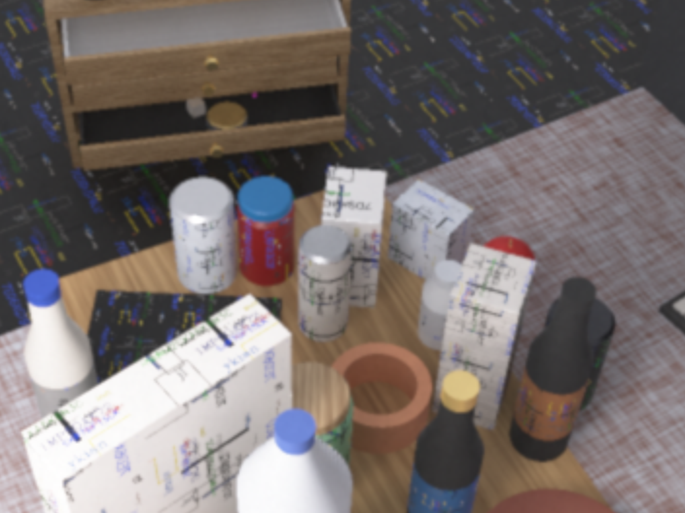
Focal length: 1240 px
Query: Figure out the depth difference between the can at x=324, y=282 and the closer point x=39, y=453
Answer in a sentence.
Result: The additional distance from the camera to the can at x=324, y=282, beyond point x=39, y=453, is 0.37 m.
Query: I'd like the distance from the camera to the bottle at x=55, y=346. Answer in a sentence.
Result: The camera is separated from the bottle at x=55, y=346 by 1.10 m.
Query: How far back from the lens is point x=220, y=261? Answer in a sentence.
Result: The z-distance from the camera to point x=220, y=261 is 1.33 m.
